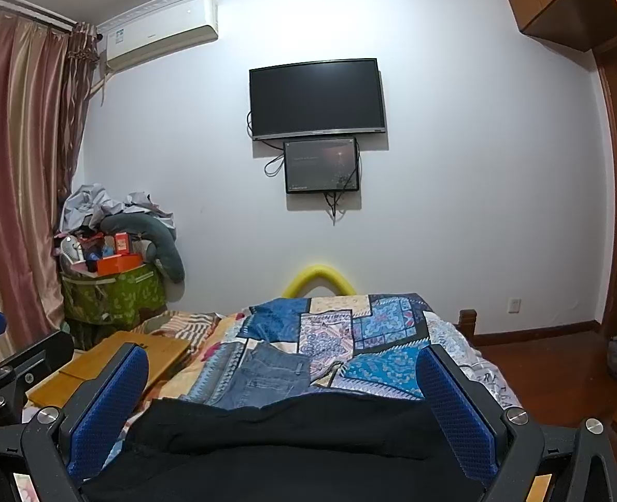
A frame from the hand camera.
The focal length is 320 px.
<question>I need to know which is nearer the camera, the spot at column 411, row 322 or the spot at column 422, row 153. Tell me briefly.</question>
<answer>The spot at column 411, row 322, it seems.</answer>
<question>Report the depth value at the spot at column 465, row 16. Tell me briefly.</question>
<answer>Estimated at 1.44 meters.</answer>
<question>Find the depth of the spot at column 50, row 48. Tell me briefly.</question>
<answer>The spot at column 50, row 48 sits about 1.32 meters away.</answer>
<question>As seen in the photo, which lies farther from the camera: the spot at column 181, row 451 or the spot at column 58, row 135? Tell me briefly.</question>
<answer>The spot at column 58, row 135 is deeper.</answer>
